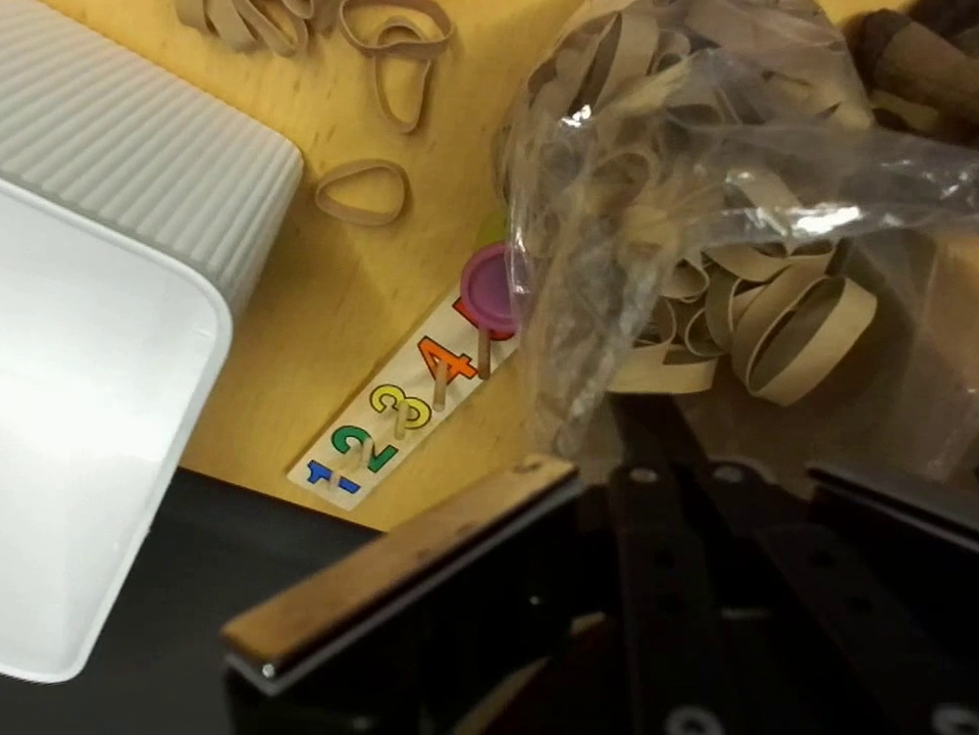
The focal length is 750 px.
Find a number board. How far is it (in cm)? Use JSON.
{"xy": [341, 471], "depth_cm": 51.3}
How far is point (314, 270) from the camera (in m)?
0.435
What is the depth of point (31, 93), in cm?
28.9
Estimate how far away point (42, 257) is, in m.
0.430
